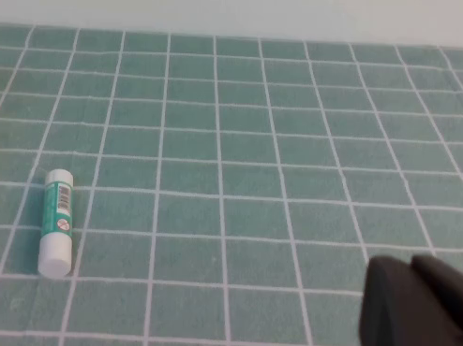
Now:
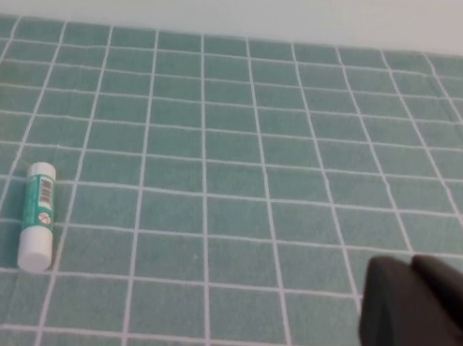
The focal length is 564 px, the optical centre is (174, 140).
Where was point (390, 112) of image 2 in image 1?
[406, 108]
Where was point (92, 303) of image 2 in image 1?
[112, 307]
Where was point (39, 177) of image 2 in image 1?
[57, 184]
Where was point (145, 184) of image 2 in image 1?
[162, 188]
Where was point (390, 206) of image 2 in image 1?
[409, 202]
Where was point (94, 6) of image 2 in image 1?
[106, 12]
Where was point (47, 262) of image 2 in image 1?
[67, 267]
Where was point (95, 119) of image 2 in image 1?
[110, 124]
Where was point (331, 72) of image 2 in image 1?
[345, 69]
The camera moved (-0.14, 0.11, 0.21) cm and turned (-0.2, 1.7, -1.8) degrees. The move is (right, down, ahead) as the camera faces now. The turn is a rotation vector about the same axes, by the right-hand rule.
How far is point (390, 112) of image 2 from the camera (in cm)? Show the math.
In image 1: (406, 108)
Lens distortion: small
Corrected for the turn = (406, 108) rotated by (0.2, -1.7, 1.8) degrees = (388, 113)
Parallax in x = 388 − 390 = -2 px, too small to triangulate
Depth by eye ≈ 54.0 cm
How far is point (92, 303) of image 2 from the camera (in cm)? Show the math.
In image 1: (112, 307)
Lens distortion: small
Corrected for the turn = (112, 307) rotated by (0.2, -1.7, 1.8) degrees = (90, 303)
Parallax in x = 90 − 92 = -2 px, too small to triangulate
Depth by eye ≈ 34.9 cm
